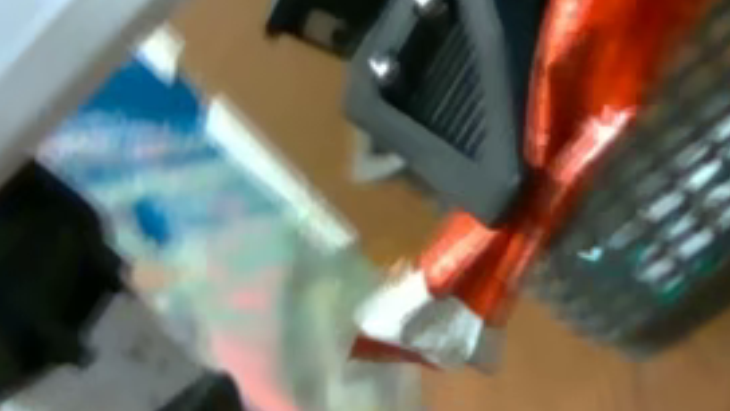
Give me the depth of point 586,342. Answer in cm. about 77.2 centimetres
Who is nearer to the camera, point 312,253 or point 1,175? point 1,175
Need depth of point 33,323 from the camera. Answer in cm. about 40.6 centimetres
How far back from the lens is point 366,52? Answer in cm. about 21.3 centimetres
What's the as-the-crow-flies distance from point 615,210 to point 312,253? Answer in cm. about 63.9 centimetres
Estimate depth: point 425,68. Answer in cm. about 20.0 centimetres
